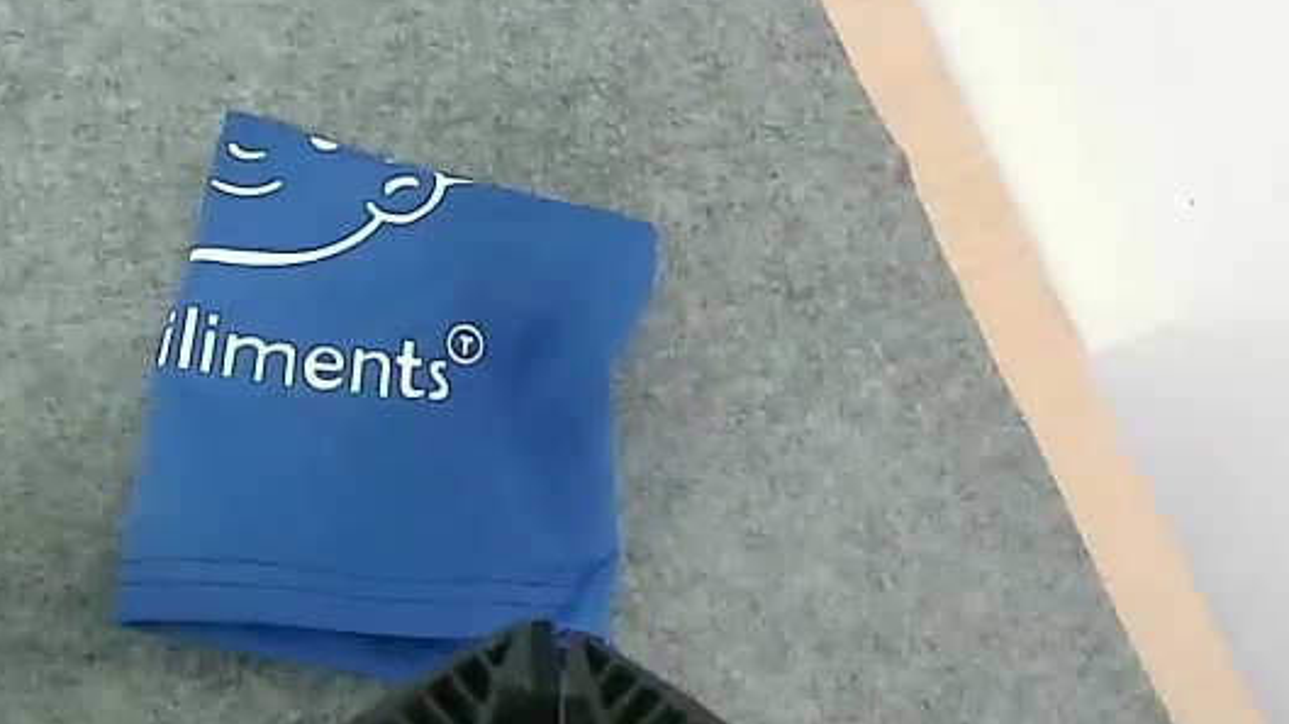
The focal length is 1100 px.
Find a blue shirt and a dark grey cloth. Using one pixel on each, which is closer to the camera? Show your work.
Blue shirt: at (374, 486), depth ≈ 30.9 cm
Dark grey cloth: at (861, 574), depth ≈ 39.2 cm
Compare the depths: 30.9 < 39.2
Answer: blue shirt
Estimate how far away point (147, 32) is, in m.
0.358
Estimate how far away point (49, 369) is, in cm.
31.3
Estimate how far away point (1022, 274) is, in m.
0.466
